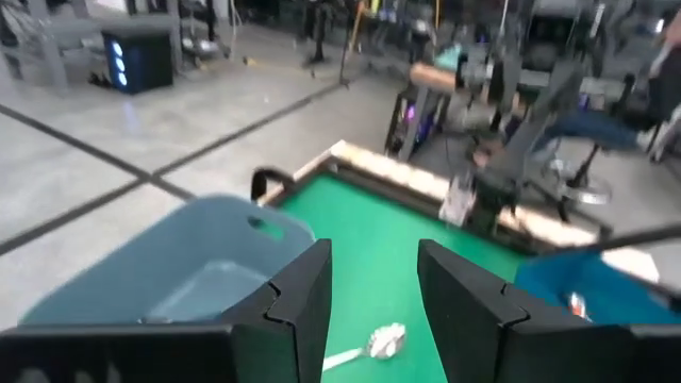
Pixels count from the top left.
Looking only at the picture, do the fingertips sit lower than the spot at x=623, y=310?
No.

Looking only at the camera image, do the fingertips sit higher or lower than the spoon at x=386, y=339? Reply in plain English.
The fingertips are higher in the camera image.

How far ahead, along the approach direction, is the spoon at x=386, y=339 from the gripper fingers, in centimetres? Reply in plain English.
The forward offset of the spoon at x=386, y=339 from the gripper's fingertips along the tool axis is 25.5 centimetres.

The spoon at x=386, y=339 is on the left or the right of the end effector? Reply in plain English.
To grasp the spoon at x=386, y=339, the jaws have to slide right.

